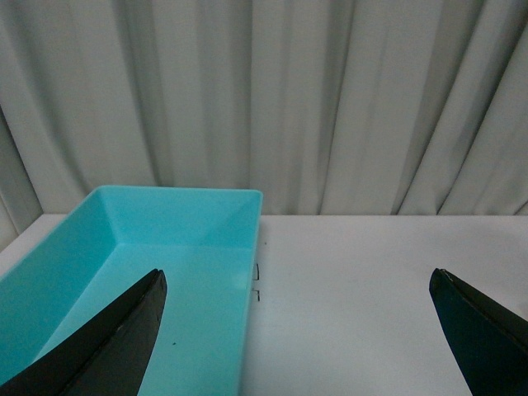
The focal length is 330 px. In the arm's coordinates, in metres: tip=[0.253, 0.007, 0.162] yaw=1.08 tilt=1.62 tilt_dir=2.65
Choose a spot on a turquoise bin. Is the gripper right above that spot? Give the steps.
Turquoise bin: pixel (204, 341)
Going straight down, the gripper lands: below the image
Gap right in the image ≈ -0.069 m
Gap up in the image ≈ 0.178 m
Image right, in the arm's axes = (cos(yaw), sin(yaw)) = (cos(1.08), sin(1.08)) = (0.471, 0.882)
Image up, in the arm's axes = (-sin(yaw), cos(yaw)) = (-0.882, 0.471)
Move = gap right × image right + gap up × image up = -0.069 × (0.471, 0.882) + 0.178 × (-0.882, 0.471) = (-0.189, 0.023) m
New position = tip + move = (0.253, 0.007) + (-0.189, 0.023) = (0.064, 0.030) m
Length of the move = √((-0.189)² + 0.023²) = 0.190 m
Lined up (within 0.02 m)? 0.190 ≥ 0.02, so no
